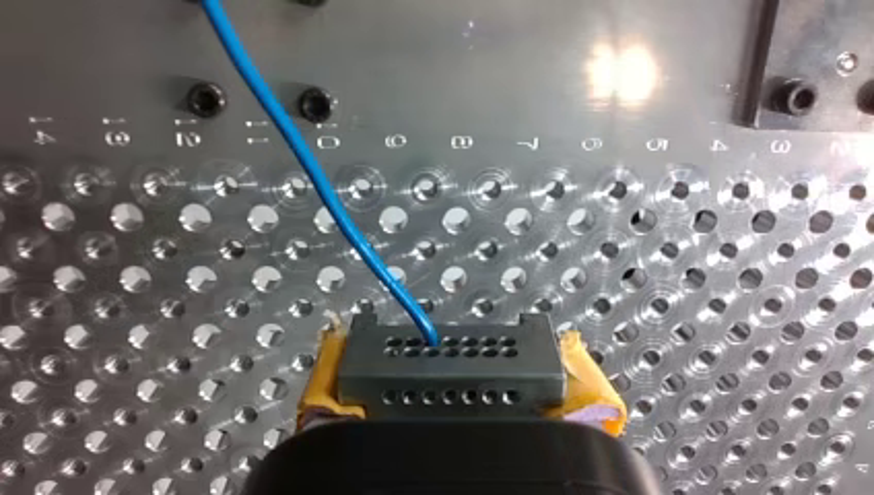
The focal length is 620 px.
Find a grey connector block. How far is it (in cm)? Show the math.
Location: (454, 357)
Endpoints: (339, 366), (559, 366)
Apparent span = 559 - 339 = 220 px
Physical span: about 4.0 cm
Distance from the camera = focal length * physical span / apparent span = 620 * 4.0 / 220 = 11.3 cm
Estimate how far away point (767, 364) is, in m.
0.223
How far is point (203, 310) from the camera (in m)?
0.200
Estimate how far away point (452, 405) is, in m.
0.112
